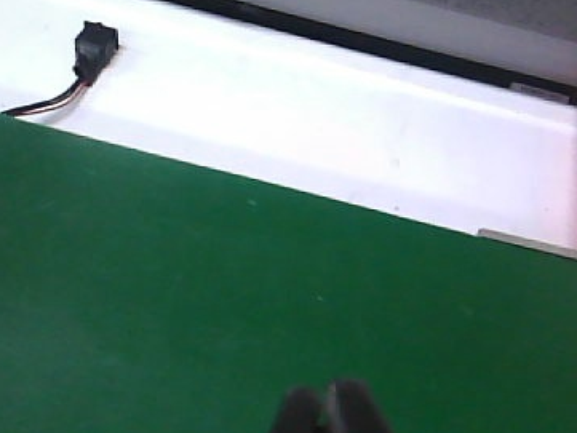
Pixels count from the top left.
Q: If I'm looking through this camera, how far away is the surface at (146, 409)?
(a) 13.8 cm
(b) 29.0 cm
A: (b)
Q: Distance from camera: which is greater, the surface at (24, 106) or the surface at (416, 384)?
(a) the surface at (24, 106)
(b) the surface at (416, 384)
A: (a)
Q: 60 cm — is the surface at (552, 275) closer than that to the camera?
(a) No
(b) Yes
A: (b)
Q: What's the depth of the surface at (417, 302) in this frame?
(a) 32.6 cm
(b) 3.4 cm
(c) 15.4 cm
(d) 7.3 cm
A: (a)
Q: Estimate the camera's range to the surface at (120, 23).
(a) 50.5 cm
(b) 101.0 cm
A: (a)
Q: Estimate the camera's range to the surface at (406, 325).
(a) 54.6 cm
(b) 32.0 cm
A: (b)
Q: Could you work out the distance between the surface at (417, 302) and the surface at (416, 384)?
(a) 7.5 cm
(b) 3.6 cm
A: (b)
